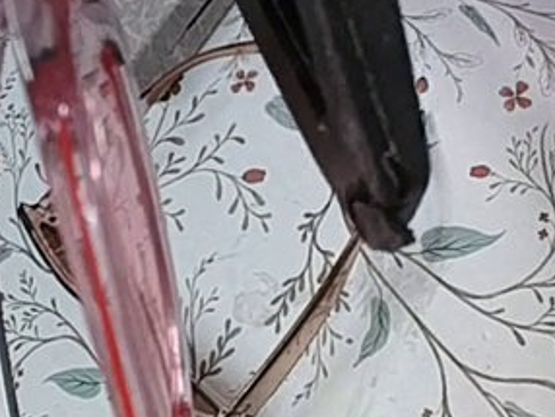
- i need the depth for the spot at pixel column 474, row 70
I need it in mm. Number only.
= 271
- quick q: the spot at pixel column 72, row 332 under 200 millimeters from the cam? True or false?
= False
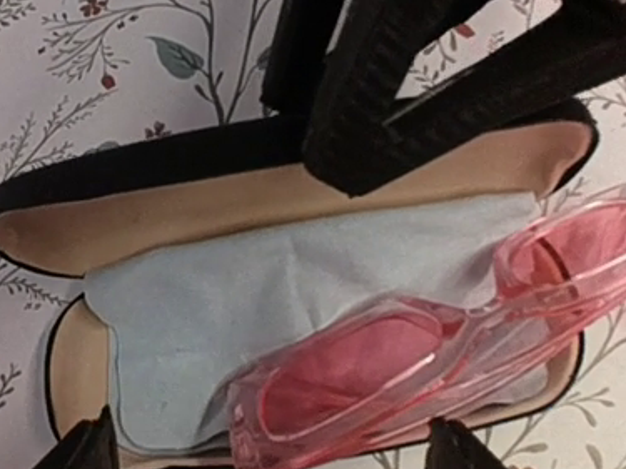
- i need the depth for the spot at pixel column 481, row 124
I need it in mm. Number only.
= 102
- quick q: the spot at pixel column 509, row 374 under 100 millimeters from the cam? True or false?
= False
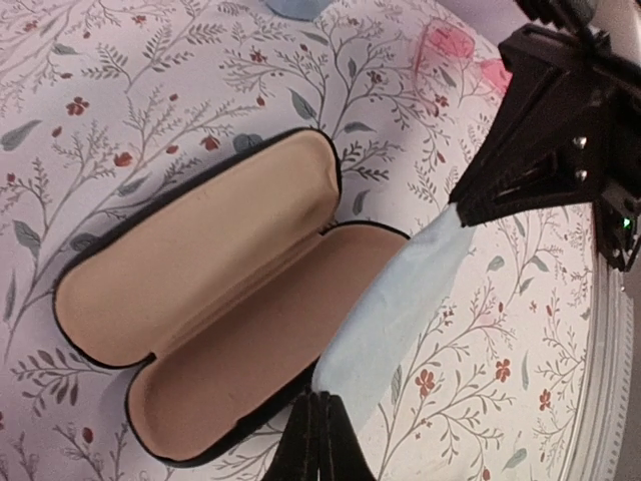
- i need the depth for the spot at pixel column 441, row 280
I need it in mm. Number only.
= 141
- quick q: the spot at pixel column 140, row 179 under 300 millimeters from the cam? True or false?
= True
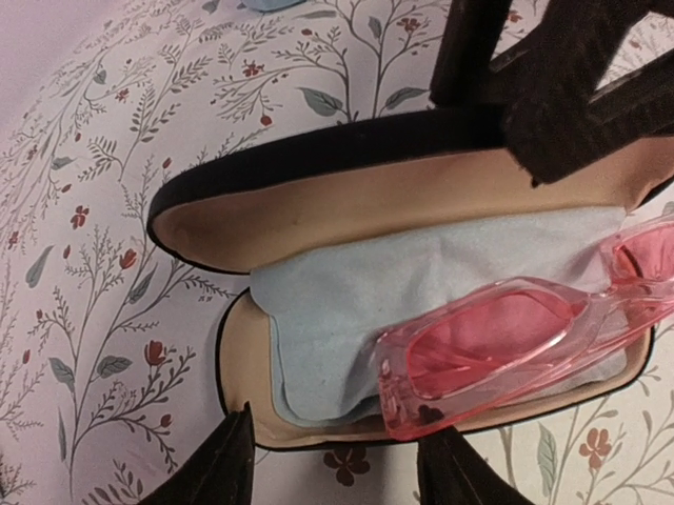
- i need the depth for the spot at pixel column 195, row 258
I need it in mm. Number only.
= 101
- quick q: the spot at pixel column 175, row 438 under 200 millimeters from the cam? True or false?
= True
